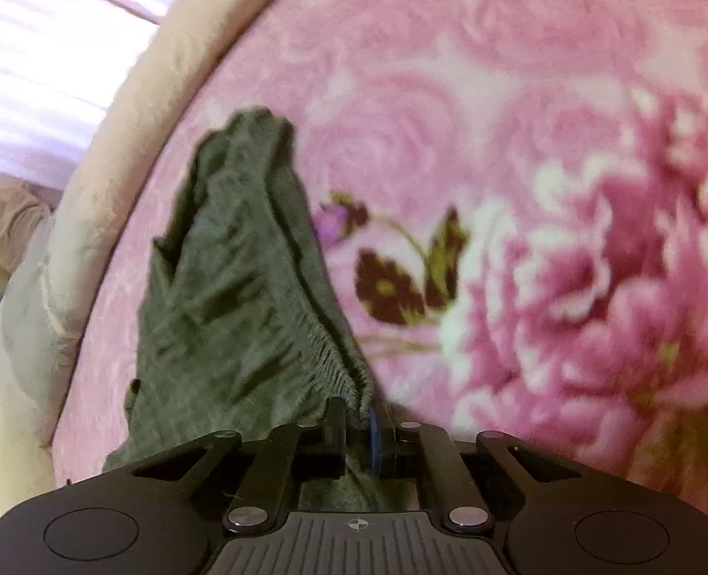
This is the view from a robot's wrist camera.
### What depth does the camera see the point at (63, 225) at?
60.0 centimeters

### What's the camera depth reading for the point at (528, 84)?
16.0 centimeters

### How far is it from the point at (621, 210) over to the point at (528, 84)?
8.7 centimeters

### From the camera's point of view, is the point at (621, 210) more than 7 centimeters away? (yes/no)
Yes

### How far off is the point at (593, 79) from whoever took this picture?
13.7 centimeters

